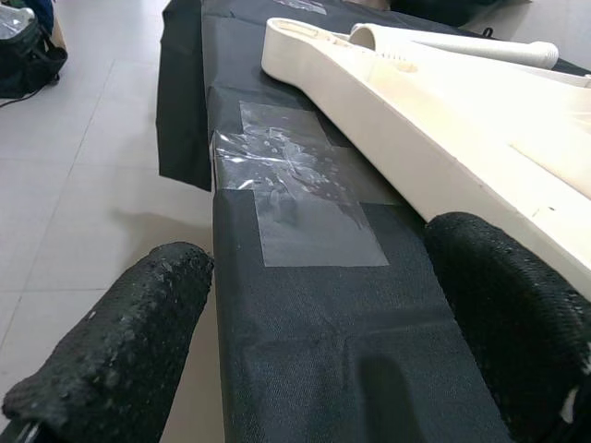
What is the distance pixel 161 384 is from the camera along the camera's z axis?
71 mm

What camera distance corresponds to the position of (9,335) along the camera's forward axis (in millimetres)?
747

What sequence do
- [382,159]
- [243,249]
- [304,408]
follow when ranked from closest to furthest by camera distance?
[304,408] < [243,249] < [382,159]

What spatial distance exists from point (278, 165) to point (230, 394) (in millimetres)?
134

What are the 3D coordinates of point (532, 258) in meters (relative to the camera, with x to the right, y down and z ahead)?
(0.046, 0.007, 0.073)

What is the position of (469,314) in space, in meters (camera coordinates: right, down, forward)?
(0.038, 0.021, 0.083)

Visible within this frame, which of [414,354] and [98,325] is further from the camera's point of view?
[414,354]

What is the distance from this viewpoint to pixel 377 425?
11.7cm

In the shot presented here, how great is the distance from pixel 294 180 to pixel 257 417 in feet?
0.423

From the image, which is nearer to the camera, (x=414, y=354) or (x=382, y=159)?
(x=414, y=354)

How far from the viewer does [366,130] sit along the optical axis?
22.0 cm

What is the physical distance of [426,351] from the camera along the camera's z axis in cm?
14.2

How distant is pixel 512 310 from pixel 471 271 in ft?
0.046

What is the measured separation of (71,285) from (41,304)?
0.069m

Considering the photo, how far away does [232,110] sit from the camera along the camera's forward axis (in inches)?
10.26

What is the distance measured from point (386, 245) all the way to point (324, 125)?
12.1cm

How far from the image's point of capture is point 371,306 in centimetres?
15.1

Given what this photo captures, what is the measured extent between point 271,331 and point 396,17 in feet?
2.436

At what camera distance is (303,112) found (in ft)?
0.920

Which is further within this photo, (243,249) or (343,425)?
(243,249)

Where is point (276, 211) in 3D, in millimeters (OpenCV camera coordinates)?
(-12, -5, 185)

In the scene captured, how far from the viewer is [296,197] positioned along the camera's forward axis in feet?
0.647

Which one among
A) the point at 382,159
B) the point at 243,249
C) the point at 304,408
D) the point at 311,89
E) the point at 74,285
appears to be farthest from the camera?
the point at 74,285
